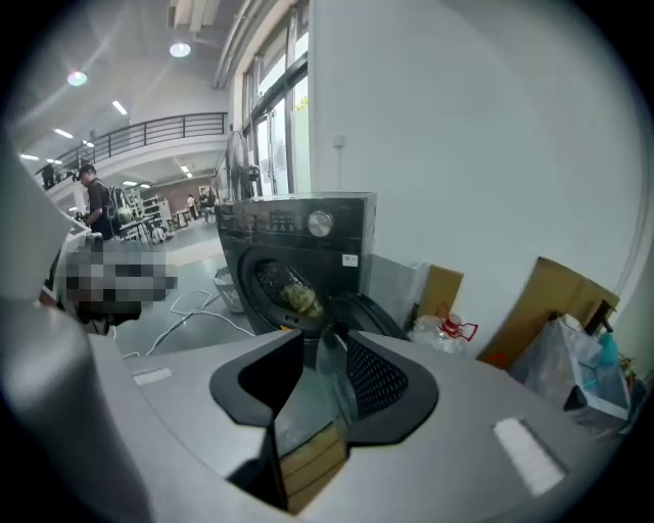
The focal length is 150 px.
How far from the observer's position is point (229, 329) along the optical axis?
0.967 m

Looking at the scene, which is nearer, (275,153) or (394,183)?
(394,183)

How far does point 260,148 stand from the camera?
2795 millimetres

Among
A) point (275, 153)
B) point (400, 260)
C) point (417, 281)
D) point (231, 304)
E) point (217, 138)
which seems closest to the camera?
point (417, 281)

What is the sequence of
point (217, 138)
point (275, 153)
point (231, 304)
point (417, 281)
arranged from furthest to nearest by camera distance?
point (217, 138)
point (275, 153)
point (231, 304)
point (417, 281)

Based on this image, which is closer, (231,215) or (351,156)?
(231,215)

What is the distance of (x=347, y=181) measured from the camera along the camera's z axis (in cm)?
109.1

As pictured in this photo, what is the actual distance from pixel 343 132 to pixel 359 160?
276 millimetres

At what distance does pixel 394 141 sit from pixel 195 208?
576.2 centimetres

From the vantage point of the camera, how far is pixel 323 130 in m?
1.093

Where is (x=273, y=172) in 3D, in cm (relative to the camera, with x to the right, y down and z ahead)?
(-100.5, -156.1, 258.1)

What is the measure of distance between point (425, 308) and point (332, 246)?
0.849 metres

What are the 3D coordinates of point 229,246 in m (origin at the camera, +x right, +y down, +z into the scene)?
(-0.390, -0.038, 0.555)

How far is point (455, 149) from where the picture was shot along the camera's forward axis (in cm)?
53.1

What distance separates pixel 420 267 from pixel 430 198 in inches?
14.73

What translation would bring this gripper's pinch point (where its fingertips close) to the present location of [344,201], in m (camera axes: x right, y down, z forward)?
(0.047, -0.178, 0.237)

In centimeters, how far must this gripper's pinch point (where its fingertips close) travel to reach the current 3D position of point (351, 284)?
32.8

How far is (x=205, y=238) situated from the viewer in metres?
2.855

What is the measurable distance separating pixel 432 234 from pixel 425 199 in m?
0.196

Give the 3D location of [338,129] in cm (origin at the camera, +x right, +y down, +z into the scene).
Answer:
(8.6, -97.1, 98.5)

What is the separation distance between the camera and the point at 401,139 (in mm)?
710

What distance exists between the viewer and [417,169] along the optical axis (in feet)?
2.332

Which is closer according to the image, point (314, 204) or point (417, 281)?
point (314, 204)

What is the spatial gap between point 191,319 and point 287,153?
239.9 centimetres

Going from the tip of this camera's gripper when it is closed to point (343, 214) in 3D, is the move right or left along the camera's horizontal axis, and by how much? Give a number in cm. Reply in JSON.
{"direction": "right", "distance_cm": 4.5}

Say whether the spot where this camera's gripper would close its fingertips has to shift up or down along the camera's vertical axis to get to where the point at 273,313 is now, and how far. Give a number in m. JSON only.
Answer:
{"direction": "down", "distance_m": 0.225}

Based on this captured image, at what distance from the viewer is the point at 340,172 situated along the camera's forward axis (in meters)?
1.116
